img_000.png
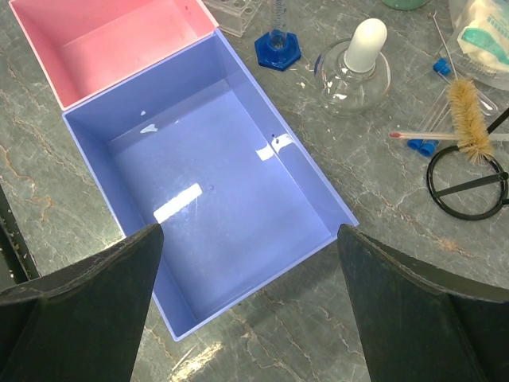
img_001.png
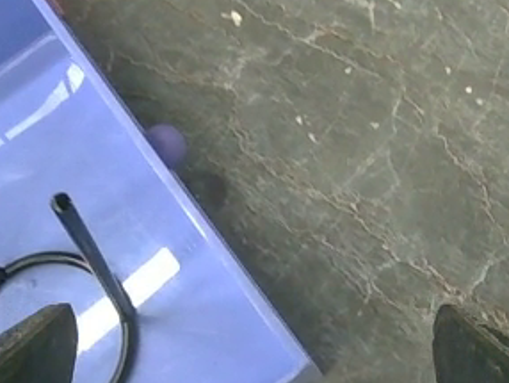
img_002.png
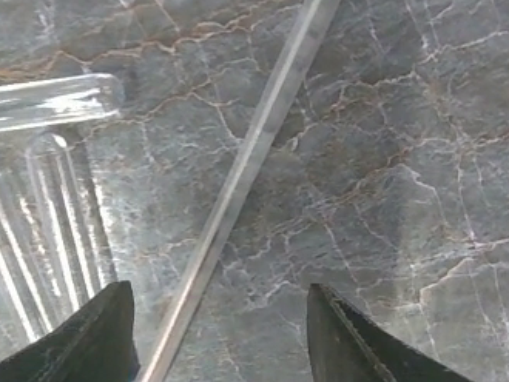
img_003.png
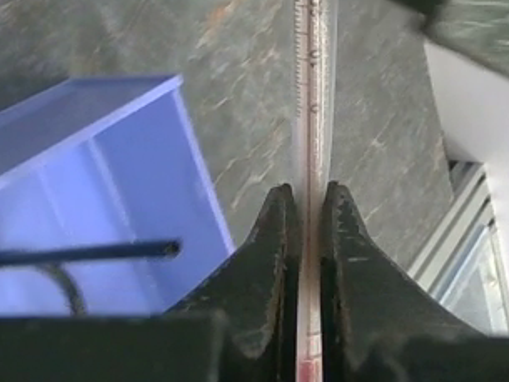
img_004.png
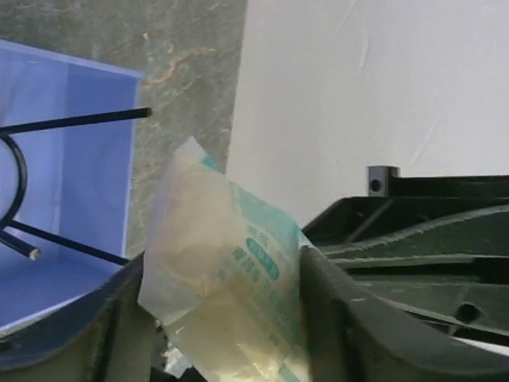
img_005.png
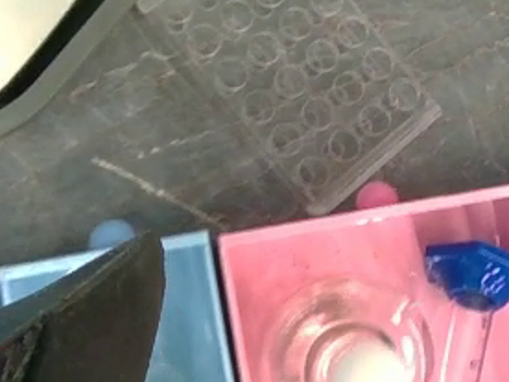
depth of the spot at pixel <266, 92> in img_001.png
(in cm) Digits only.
33.2
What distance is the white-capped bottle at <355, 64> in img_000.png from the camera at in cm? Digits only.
28.4
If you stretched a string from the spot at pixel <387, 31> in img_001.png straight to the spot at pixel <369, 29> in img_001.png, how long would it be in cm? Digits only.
0.8
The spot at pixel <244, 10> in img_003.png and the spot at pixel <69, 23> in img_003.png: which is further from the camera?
spot at pixel <244, 10> in img_003.png
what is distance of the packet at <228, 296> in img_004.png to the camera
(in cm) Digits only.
12.1
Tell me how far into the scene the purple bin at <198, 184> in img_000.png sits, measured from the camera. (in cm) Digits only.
33.2
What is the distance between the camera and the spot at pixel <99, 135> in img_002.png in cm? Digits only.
17.8
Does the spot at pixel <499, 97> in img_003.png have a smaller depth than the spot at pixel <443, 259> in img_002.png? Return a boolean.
False
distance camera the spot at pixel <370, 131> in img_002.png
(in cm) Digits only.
17.1
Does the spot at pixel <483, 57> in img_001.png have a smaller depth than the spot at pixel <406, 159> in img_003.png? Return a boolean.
True
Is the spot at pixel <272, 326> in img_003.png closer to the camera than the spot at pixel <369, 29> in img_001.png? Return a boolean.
True
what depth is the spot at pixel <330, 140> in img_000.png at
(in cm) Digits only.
34.3
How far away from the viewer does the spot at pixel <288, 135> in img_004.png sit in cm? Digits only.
71.5
